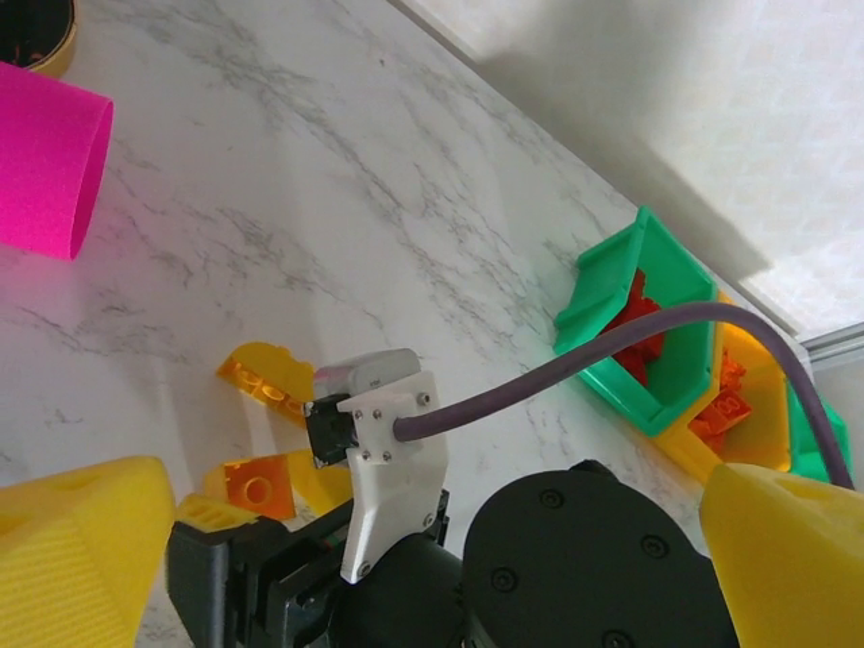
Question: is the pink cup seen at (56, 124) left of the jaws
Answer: yes

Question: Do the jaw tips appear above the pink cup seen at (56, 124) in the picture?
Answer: no

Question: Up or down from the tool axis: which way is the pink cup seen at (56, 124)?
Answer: up

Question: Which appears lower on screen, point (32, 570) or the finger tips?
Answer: point (32, 570)

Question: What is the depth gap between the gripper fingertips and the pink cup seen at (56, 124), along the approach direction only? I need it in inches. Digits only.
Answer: 6.5

